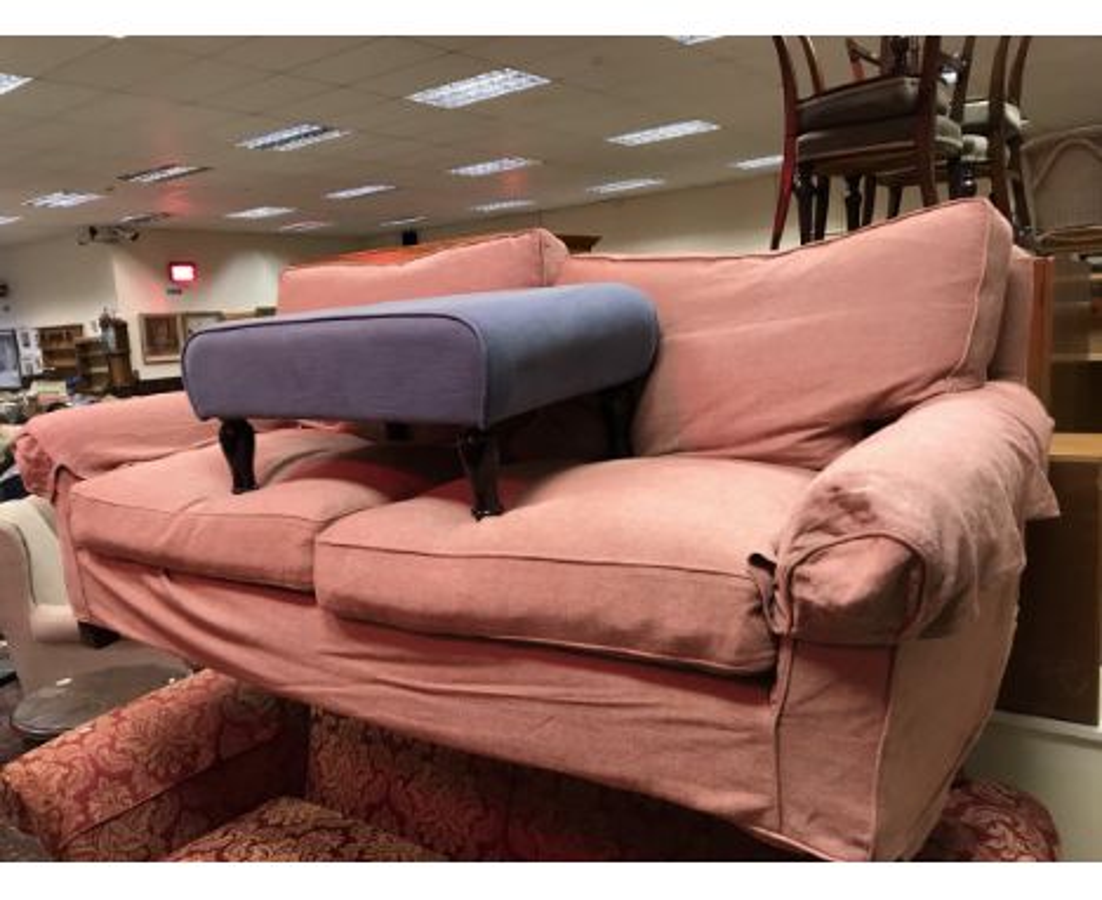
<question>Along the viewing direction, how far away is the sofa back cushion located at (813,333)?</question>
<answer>Around 2.277 metres.</answer>
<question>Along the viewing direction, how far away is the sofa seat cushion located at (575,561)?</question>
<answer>Around 1.830 metres.</answer>
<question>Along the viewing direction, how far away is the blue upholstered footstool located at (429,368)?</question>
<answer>Around 2.043 metres.</answer>
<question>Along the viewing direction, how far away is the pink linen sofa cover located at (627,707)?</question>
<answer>Around 1.808 metres.</answer>
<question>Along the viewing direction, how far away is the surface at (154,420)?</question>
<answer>Around 2.865 metres.</answer>
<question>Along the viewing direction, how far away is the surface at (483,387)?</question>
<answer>Around 1.992 metres.</answer>
